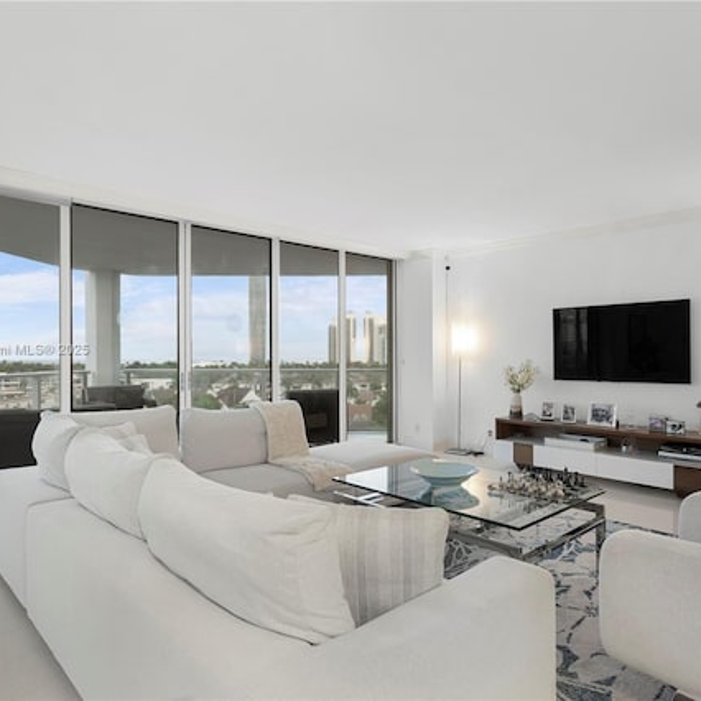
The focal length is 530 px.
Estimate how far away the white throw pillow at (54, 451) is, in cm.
252.9
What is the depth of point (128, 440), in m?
2.746
